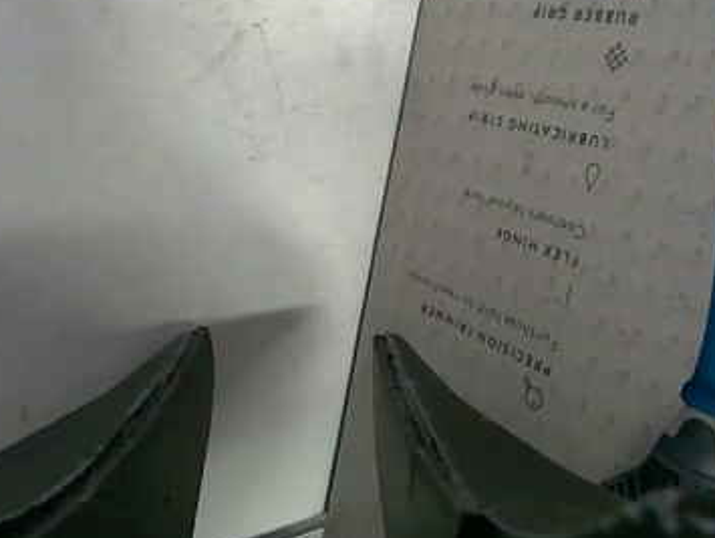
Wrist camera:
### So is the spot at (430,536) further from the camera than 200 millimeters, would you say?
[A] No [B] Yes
[A]

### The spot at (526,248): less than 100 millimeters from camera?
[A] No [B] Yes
[A]

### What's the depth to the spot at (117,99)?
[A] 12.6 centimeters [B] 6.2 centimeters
[A]

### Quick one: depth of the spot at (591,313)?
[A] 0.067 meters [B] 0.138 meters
[B]

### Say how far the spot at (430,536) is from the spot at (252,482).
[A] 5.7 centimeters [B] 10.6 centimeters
[B]

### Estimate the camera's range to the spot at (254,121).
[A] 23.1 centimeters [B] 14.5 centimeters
[B]

